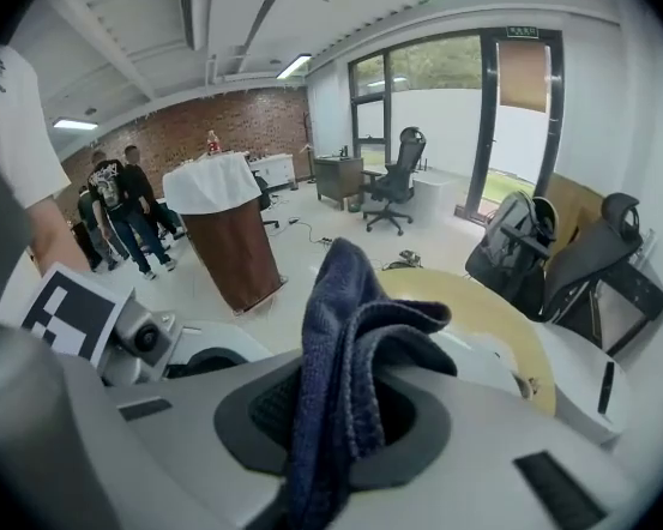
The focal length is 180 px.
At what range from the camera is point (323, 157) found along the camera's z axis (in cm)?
257.7

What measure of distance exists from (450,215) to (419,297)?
94.80 inches

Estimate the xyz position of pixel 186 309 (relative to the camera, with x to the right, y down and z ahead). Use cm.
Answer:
(-124.8, 39.9, 129.8)

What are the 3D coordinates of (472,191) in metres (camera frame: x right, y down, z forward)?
(1.905, -0.976, 1.937)

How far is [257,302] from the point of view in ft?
3.71

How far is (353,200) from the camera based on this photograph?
2.61m

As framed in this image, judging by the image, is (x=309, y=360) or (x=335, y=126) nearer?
(x=309, y=360)

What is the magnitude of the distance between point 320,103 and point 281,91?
0.97 m

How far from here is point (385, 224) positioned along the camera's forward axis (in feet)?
7.15

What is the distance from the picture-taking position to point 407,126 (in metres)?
2.27

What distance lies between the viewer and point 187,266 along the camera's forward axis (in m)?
1.78

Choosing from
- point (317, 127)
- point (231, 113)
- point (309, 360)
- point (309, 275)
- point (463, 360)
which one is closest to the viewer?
point (309, 360)

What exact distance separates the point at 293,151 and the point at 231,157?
3.83 meters

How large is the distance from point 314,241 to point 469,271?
5.041 ft

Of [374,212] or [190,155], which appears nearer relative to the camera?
[374,212]

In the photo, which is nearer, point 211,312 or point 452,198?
point 211,312

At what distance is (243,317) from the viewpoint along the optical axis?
1250mm

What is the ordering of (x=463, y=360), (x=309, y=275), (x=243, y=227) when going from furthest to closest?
(x=309, y=275) → (x=243, y=227) → (x=463, y=360)

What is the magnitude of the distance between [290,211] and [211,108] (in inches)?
117.35

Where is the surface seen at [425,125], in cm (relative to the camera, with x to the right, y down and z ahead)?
(137.1, -203.6, 203.7)

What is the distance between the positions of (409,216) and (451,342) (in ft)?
6.99

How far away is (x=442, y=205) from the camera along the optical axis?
1.98 metres

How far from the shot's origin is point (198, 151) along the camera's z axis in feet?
9.38
